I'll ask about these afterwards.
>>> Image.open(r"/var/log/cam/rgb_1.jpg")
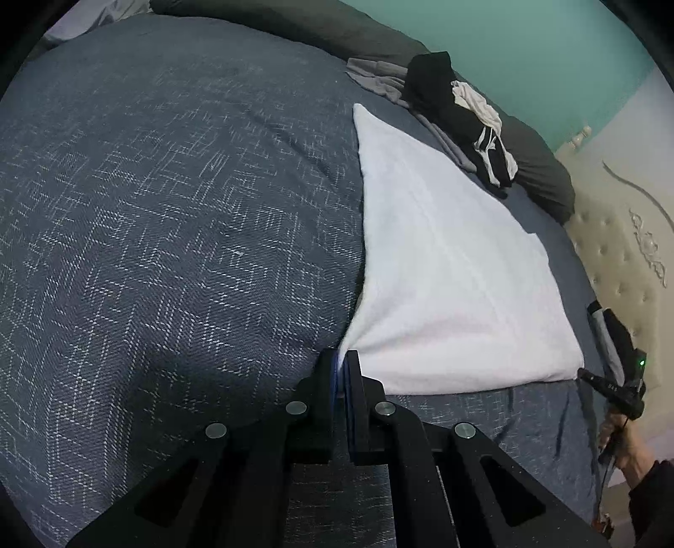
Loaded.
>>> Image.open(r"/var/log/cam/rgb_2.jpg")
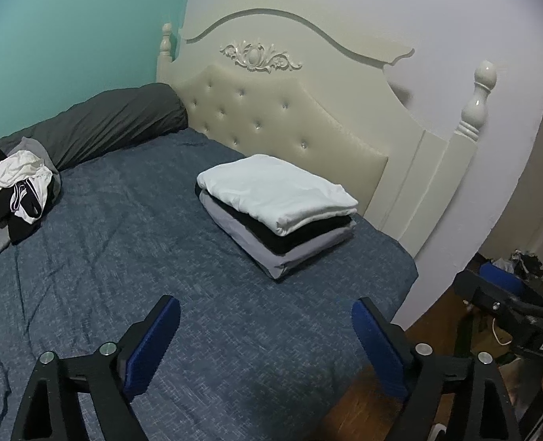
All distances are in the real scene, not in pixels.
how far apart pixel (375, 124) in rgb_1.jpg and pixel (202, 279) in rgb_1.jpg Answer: 28.8 centimetres
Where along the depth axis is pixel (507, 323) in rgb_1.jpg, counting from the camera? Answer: 20.6 centimetres
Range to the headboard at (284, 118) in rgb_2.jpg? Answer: 70.8 centimetres
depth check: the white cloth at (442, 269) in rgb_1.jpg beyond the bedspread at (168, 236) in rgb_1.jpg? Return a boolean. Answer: true
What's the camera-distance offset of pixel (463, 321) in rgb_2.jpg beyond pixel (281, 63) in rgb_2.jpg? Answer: 43.3 centimetres
